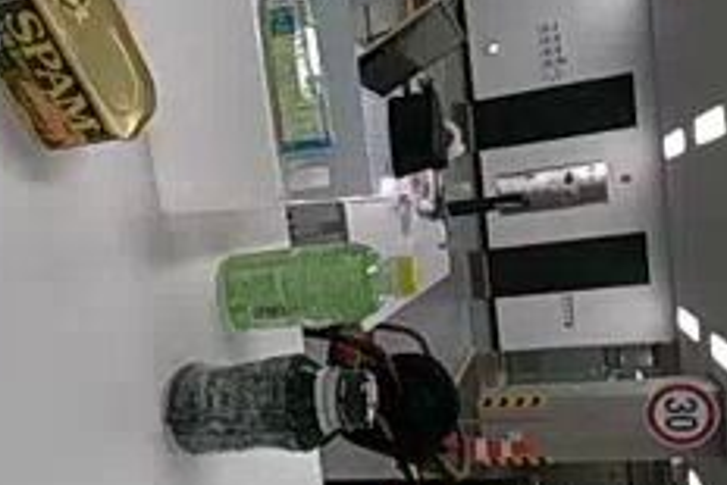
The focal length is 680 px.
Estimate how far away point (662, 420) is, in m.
4.537
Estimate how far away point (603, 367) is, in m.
9.070
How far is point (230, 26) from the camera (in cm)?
40.7
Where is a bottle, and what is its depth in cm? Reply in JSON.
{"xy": [305, 286], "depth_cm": 51.5}
